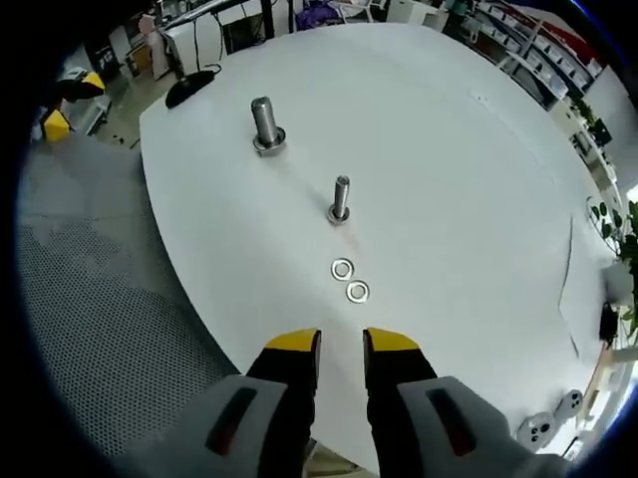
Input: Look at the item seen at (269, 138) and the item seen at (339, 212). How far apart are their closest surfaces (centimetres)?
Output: 8 centimetres
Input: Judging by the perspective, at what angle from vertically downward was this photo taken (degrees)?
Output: 18°
